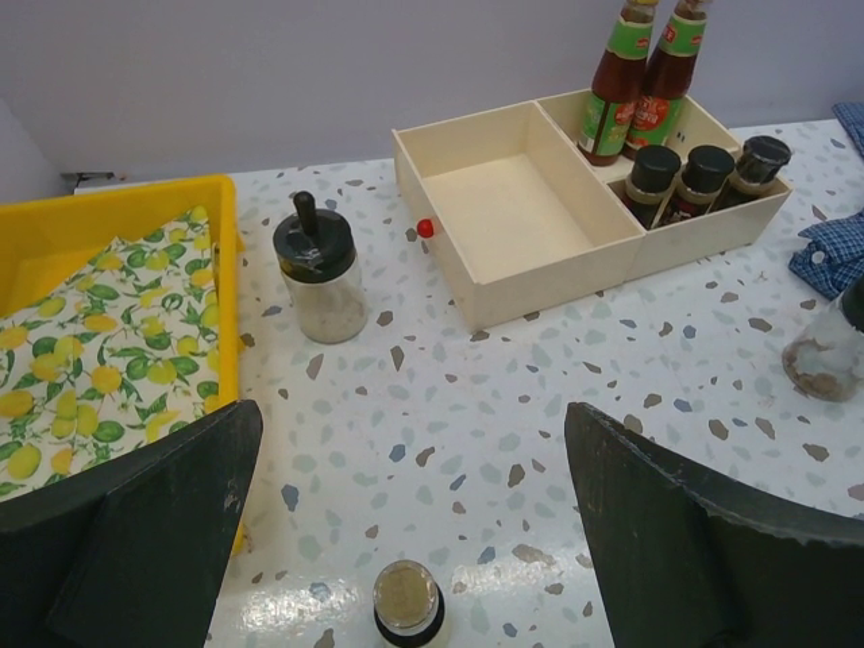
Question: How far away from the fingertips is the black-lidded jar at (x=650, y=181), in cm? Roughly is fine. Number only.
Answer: 41

